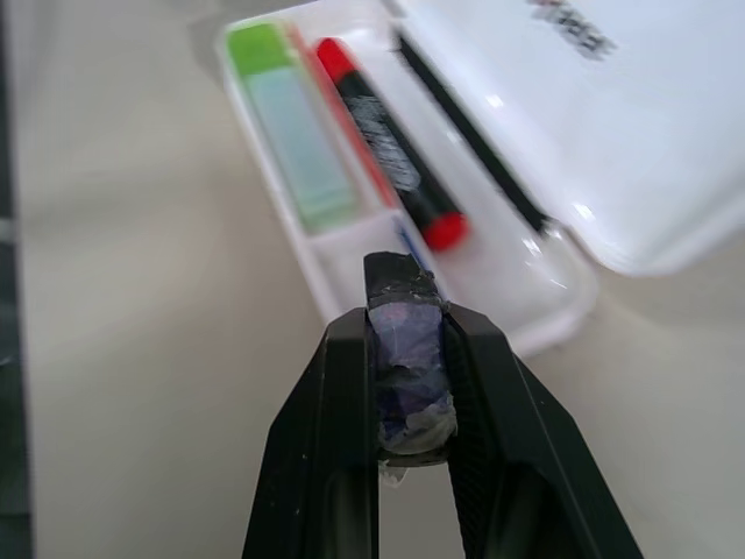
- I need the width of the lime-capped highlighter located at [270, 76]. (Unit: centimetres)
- 2.3 centimetres
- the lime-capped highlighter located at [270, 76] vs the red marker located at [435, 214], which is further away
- The lime-capped highlighter
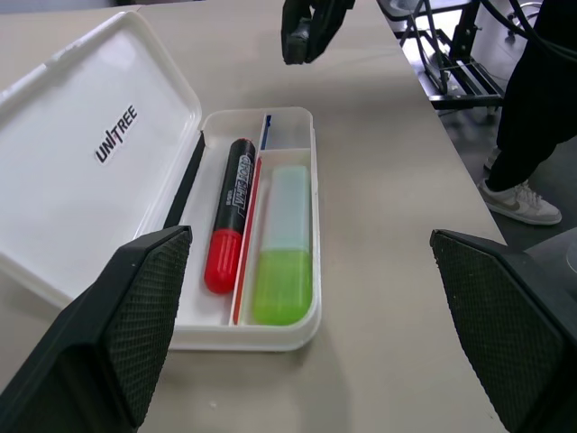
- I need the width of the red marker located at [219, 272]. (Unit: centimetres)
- 1.6 centimetres
